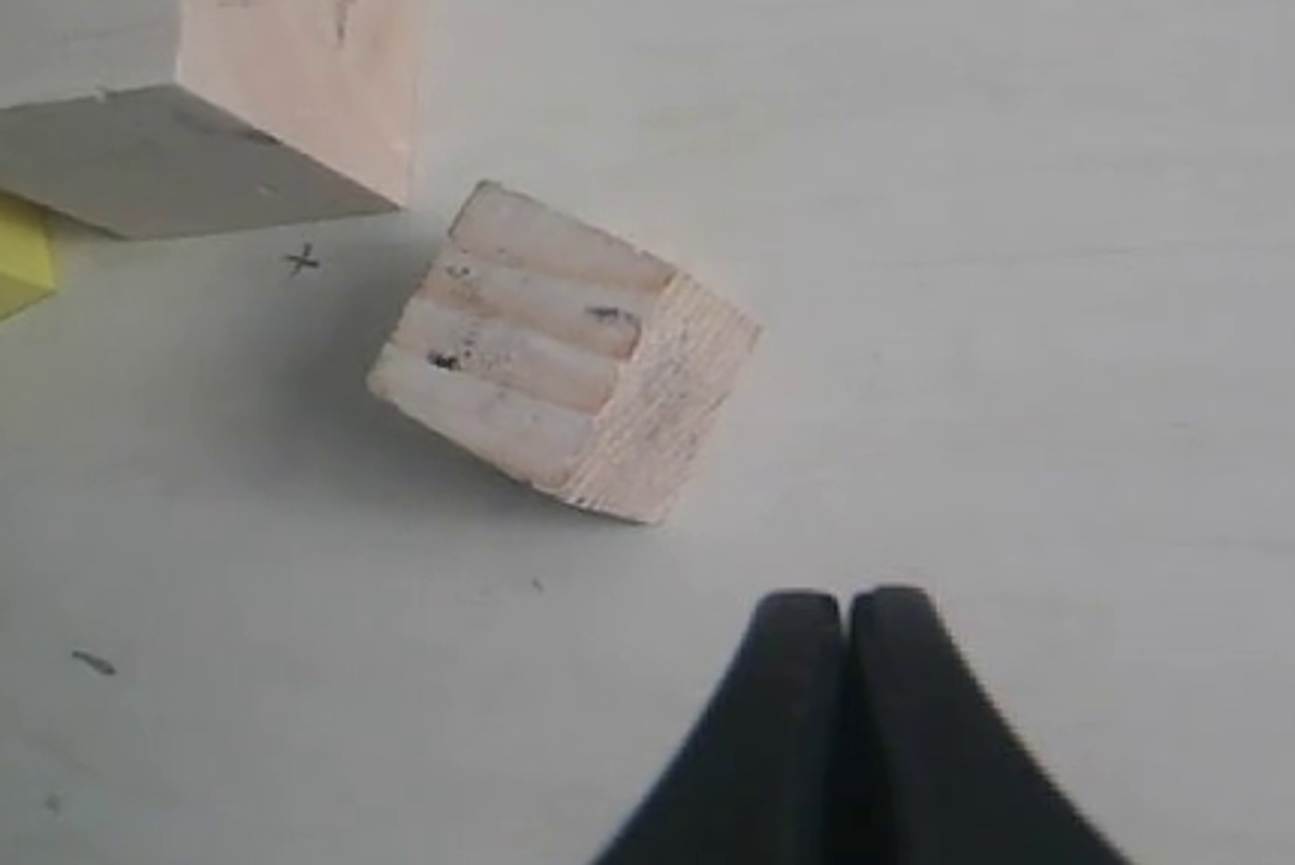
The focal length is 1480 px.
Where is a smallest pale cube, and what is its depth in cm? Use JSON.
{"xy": [552, 348], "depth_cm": 28.6}
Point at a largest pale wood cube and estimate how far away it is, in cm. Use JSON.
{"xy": [152, 28], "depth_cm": 29.3}
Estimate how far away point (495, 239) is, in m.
0.297
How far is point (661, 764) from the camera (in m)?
0.311
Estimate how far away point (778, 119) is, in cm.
34.1
